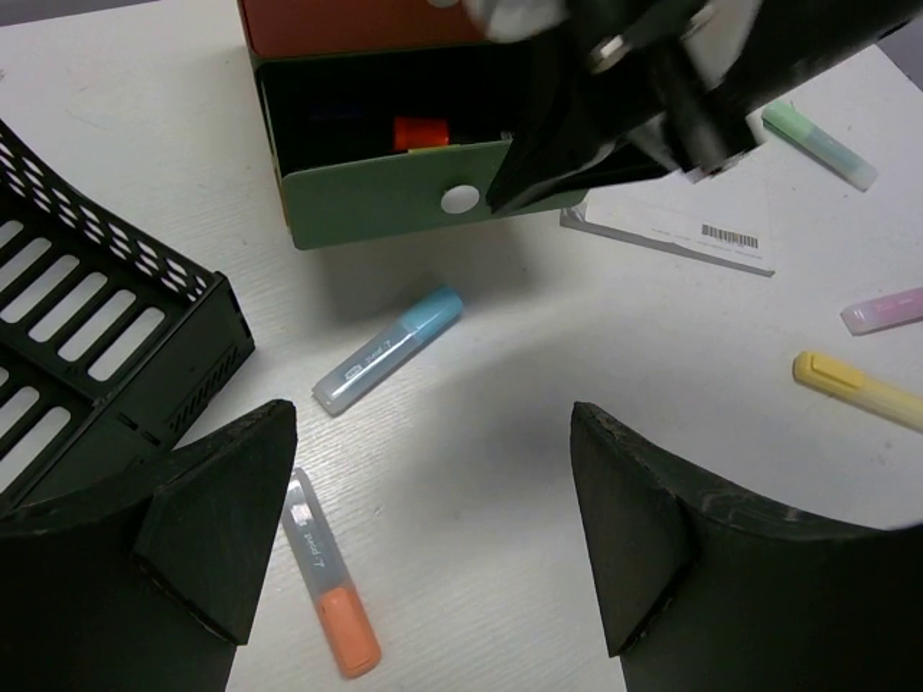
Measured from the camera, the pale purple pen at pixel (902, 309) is four hundred fifty-five millimetres away.
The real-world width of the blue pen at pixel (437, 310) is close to twenty-five millimetres.
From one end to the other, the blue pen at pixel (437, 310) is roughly one hundred seventeen millimetres.
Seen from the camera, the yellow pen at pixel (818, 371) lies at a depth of four hundred sixteen millimetres.
